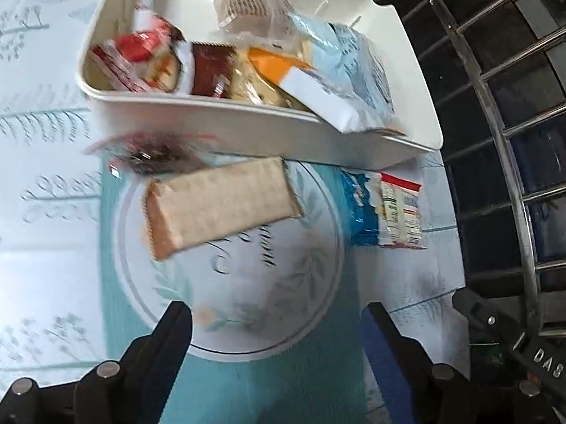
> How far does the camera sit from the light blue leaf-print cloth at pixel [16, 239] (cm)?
18.5 cm
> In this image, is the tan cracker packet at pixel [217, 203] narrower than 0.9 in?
No
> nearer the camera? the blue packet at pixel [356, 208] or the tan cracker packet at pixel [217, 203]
The tan cracker packet
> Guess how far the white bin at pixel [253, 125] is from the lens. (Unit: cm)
21.4 cm
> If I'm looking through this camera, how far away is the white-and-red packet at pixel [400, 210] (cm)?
32.9 cm
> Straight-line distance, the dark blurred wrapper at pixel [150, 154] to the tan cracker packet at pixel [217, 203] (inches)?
2.6 in
